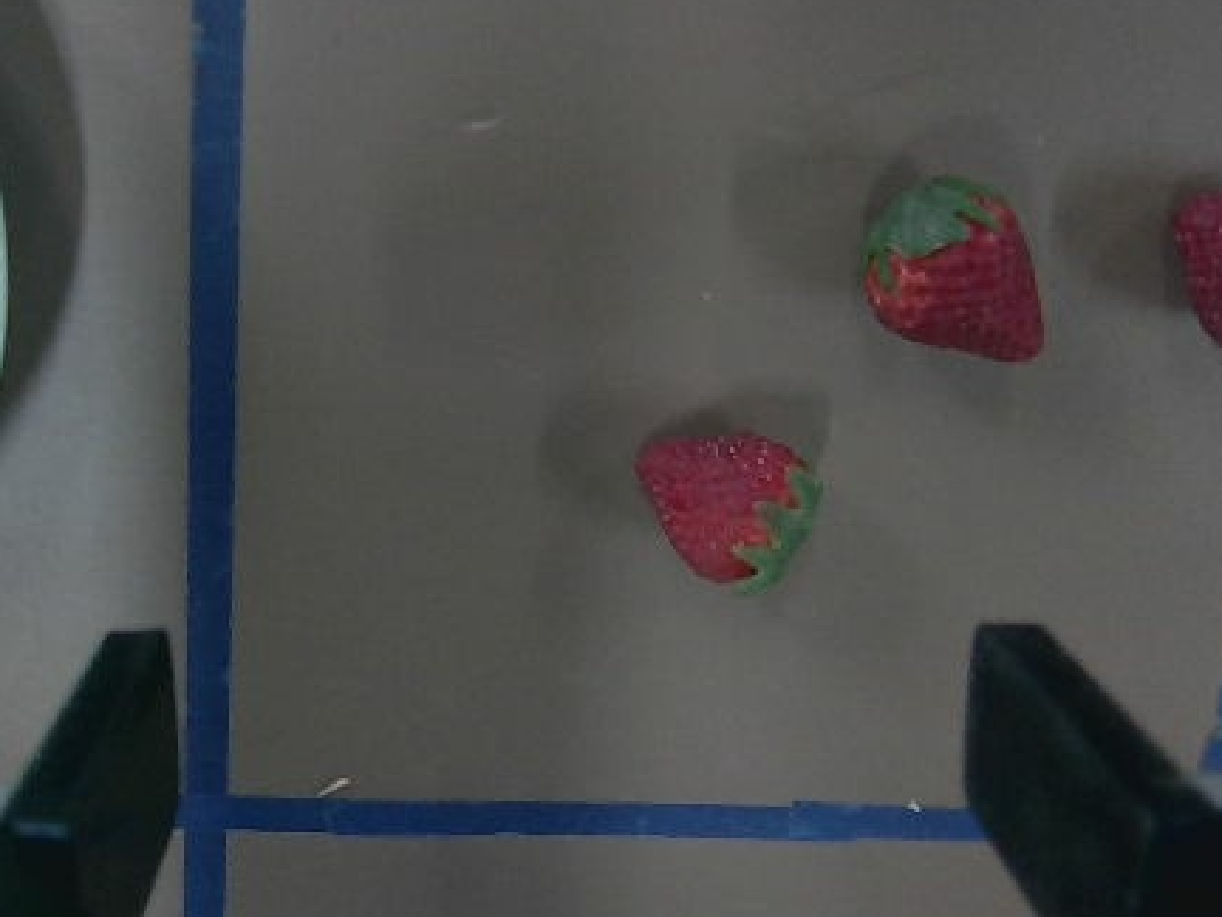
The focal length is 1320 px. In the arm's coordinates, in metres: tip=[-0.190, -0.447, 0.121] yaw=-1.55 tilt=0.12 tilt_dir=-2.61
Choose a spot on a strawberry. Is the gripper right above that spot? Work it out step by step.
Strawberry: pixel (949, 267)
Spot straight below the gripper: (506, 354)
Offset right in the picture ≈ 0.079 m
Offset up in the picture ≈ 0.023 m
Picture right, in the arm's axes = (cos(yaw), sin(yaw)) = (cos(-1.55), sin(-1.55)) = (0.021, -1.000)
Picture up, in the arm's axes = (-sin(yaw), cos(yaw)) = (1.000, 0.021)
Move = offset right × picture right + offset up × picture up = 0.079 × (0.021, -1.000) + 0.023 × (1.000, 0.021) = (0.025, -0.079) m
Target = tip + move = (-0.190, -0.447) + (0.025, -0.079) = (-0.165, -0.526) m
Distance to move = √(0.025² + (-0.079)²) = 0.083 m
Lined up (within 0.02 m)? 0.083 ≥ 0.02, so no
